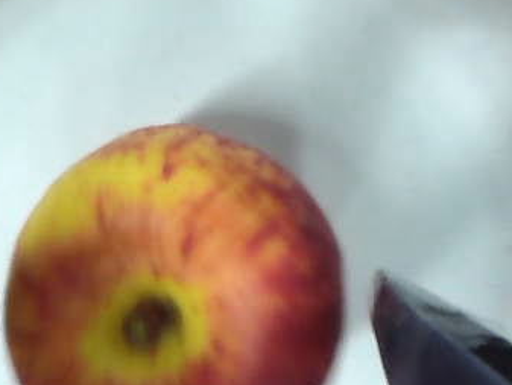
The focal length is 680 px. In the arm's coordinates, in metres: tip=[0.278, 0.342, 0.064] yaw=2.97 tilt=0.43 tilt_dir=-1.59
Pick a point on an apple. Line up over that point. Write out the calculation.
Apple: at (173, 303)
Going straight down, the gripper lands at: (184, 290)
Offset right in the picture ≈ -0.001 m
Offset up in the picture ≈ 0.000 m
Picture right, in the arm's axes = (cos(yaw), sin(yaw)) = (cos(2.97), sin(2.97)) = (-0.985, 0.171)
Picture up, in the arm's axes = (-sin(yaw), cos(yaw)) = (-0.171, -0.985)
Move = offset right × picture right + offset up × picture up = -0.001 × (-0.985, 0.171) + 0.000 × (-0.171, -0.985) = (0.001, 0.000) m
Target = tip + move = (0.278, 0.342) + (0.001, 0.000) = (0.279, 0.342) m
Length of the move = √(0.001² + 0.000²) = 0.001 m
Lined up already (within 0.02 m)? 0.001 < 0.02, so yes
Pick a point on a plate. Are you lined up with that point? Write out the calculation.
Plate: at (297, 22)
Going straight down, the gripper lands at: (184, 290)
Offset right in the picture ≈ 0.026 m
Offset up in the picture ≈ 0.063 m
Picture right, in the arm's axes = (cos(yaw), sin(yaw)) = (cos(2.97), sin(2.97)) = (-0.985, 0.171)
Picture up, in the arm's axes = (-sin(yaw), cos(yaw)) = (-0.171, -0.985)
Move = offset right × picture right + offset up × picture up = 0.026 × (-0.985, 0.171) + 0.063 × (-0.171, -0.985) = (-0.036, -0.058) m
Target = tip + move = (0.278, 0.342) + (-0.036, -0.058) = (0.242, 0.284) m
Length of the move = √((-0.036)² + (-0.058)²) = 0.068 m
Lined up (within 0.02 m)? 0.068 ≥ 0.02, so no
